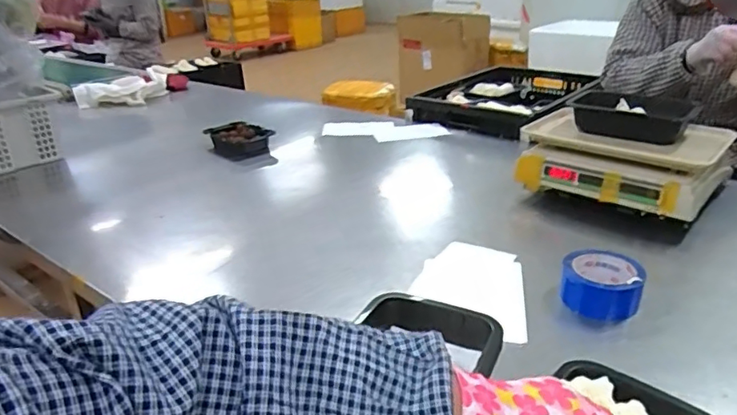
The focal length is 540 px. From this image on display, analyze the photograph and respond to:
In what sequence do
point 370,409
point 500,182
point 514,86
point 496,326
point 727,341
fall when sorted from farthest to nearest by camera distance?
point 514,86 → point 500,182 → point 727,341 → point 496,326 → point 370,409

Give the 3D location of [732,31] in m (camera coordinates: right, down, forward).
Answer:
(0.771, -0.372, 1.154)

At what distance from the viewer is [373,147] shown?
4.718 ft

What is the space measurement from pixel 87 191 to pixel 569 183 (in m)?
1.030

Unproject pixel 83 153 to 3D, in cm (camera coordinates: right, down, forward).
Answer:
(-72.4, -13.7, 138.6)

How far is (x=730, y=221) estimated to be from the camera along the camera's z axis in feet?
3.212

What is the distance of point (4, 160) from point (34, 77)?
211 millimetres

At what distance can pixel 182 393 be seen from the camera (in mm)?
308

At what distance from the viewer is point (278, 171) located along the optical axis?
1.288 m

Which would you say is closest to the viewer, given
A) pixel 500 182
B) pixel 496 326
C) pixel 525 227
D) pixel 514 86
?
pixel 496 326

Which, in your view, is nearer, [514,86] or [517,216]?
[517,216]

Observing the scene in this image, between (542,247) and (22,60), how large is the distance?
3.973 feet

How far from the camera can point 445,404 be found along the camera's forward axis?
1.156 ft

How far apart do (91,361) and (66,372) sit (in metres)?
0.013

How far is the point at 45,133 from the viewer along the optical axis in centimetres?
132.1

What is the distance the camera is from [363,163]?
133.5 cm

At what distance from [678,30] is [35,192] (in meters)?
1.635

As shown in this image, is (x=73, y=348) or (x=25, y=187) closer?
(x=73, y=348)

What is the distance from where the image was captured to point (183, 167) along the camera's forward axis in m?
1.318

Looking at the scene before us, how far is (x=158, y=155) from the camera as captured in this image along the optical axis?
1.363 meters

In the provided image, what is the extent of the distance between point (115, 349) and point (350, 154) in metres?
1.142

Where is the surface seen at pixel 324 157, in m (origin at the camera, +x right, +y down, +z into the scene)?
(-0.111, -0.127, 1.381)

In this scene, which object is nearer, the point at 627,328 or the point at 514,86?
the point at 627,328
